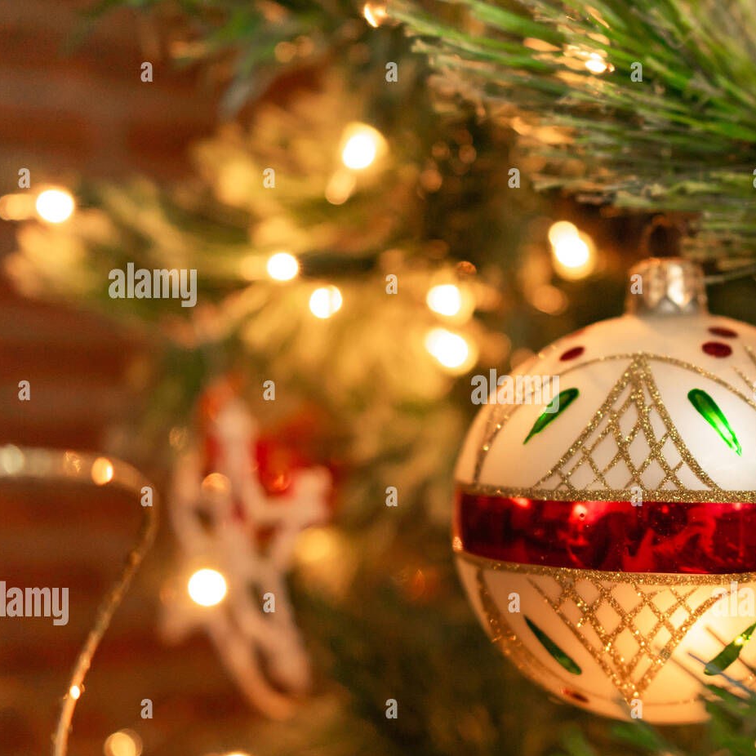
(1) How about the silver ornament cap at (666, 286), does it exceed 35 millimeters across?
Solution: Nope
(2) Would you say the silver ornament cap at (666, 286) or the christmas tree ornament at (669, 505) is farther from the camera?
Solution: The silver ornament cap
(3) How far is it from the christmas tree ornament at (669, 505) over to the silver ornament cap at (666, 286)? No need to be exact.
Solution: 2 inches
